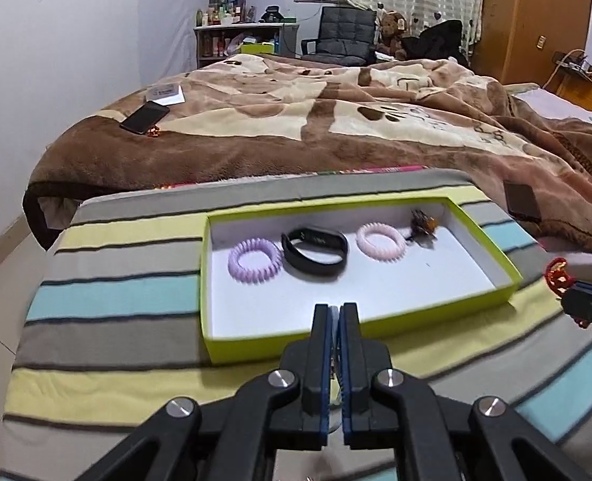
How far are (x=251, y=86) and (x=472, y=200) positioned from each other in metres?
0.879

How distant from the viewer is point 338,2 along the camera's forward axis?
2122mm

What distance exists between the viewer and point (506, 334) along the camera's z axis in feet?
0.783

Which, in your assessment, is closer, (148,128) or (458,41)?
(148,128)

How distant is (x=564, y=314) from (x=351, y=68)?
1274 mm

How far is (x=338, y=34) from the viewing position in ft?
7.079

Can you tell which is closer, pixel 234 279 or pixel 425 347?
pixel 425 347

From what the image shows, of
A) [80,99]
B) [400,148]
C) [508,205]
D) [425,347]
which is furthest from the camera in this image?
[80,99]

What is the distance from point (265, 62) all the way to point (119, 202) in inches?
51.47

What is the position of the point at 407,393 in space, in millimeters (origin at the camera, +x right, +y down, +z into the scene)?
(25, 36, 66)

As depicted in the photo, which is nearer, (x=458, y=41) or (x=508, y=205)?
(x=508, y=205)

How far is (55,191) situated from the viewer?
621 millimetres

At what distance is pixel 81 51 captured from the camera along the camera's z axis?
118.5cm

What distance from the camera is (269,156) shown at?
2.003 ft

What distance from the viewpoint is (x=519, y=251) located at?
32.4 cm

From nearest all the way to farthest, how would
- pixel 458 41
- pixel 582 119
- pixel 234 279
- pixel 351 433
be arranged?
pixel 351 433 → pixel 234 279 → pixel 582 119 → pixel 458 41

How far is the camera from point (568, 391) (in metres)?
0.182

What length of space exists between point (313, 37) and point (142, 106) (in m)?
2.052

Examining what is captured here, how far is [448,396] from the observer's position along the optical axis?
202mm

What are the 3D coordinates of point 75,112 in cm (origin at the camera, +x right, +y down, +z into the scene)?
(-114.5, -62.4, 129.3)

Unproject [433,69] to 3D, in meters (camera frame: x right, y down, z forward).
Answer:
(0.604, -0.773, 1.235)

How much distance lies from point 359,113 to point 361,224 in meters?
0.610

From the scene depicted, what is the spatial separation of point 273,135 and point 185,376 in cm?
63.0
